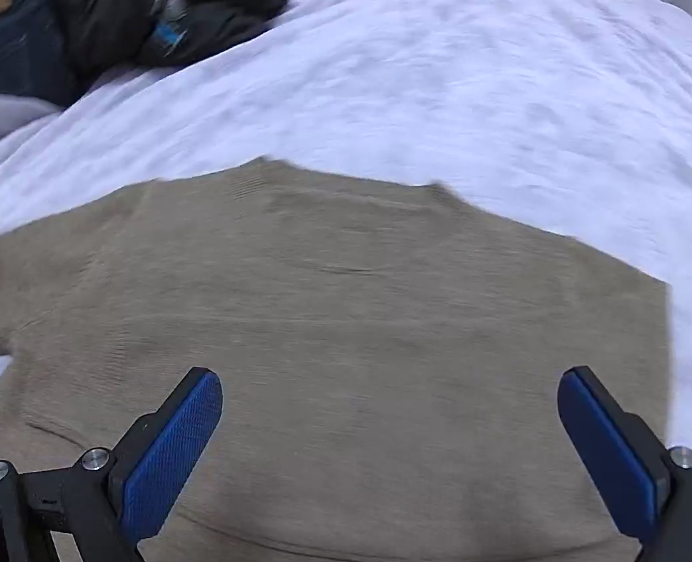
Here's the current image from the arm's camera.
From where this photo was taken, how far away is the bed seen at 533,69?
41.0 centimetres
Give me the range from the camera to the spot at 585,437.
8.5 centimetres
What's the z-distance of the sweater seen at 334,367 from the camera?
21.4 centimetres
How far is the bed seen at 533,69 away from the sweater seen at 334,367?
42.8 centimetres
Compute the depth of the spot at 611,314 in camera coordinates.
20.6 centimetres
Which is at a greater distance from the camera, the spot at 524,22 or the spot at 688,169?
the spot at 524,22
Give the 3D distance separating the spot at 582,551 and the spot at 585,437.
11.3 centimetres
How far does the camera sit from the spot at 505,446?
17.8 centimetres
